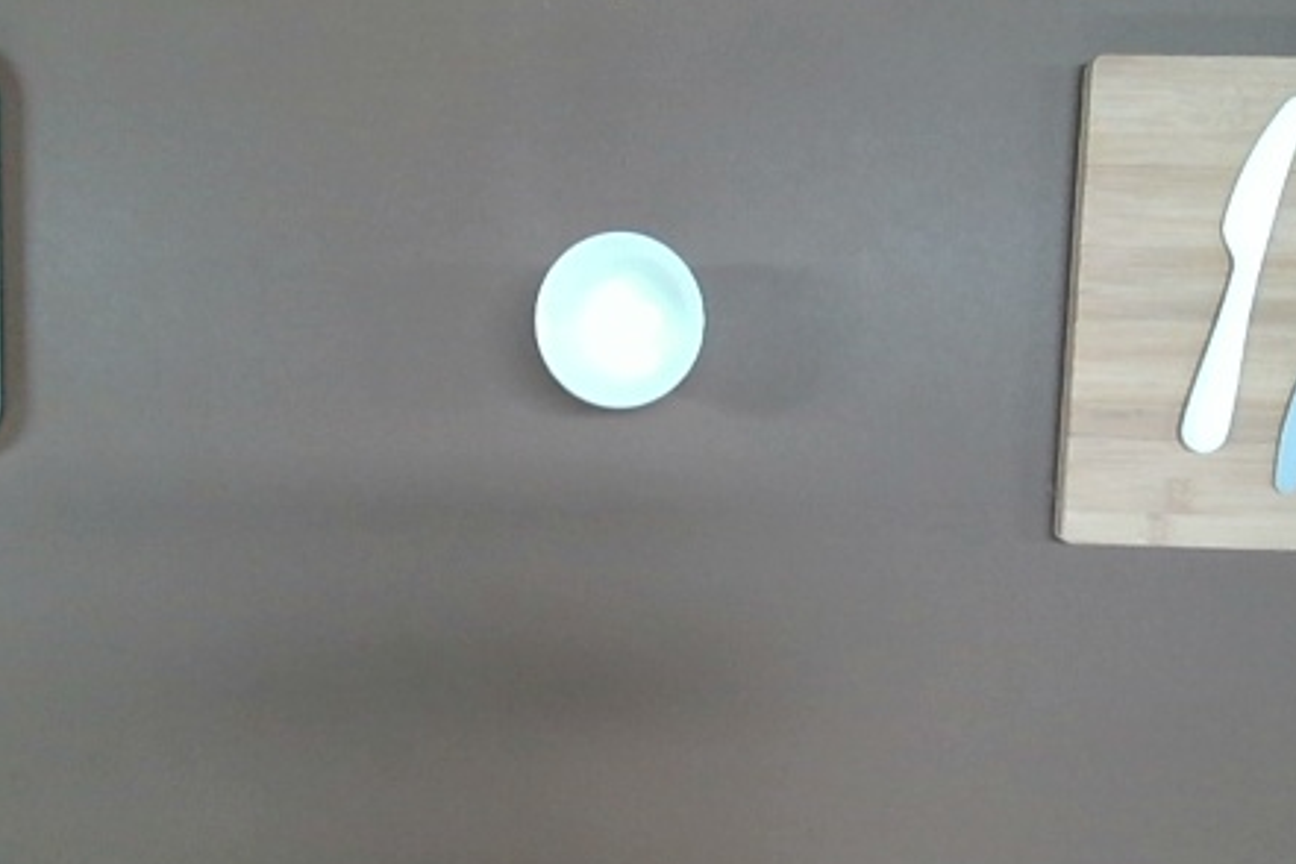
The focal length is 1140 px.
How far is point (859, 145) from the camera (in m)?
0.568
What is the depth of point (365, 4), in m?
0.569
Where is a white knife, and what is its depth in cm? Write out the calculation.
Pixel: (1262, 180)
Opposite edges: (1194, 451), (1281, 106)
Apparent size = sqrt((1281 - 1194)**2 + (451 - 106)**2) = 356 px
True size ~ 16.9 cm
Depth = focal length * true size / apparent size = 1140 * 16.9 / 356 = 54.1 cm
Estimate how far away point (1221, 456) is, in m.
0.570
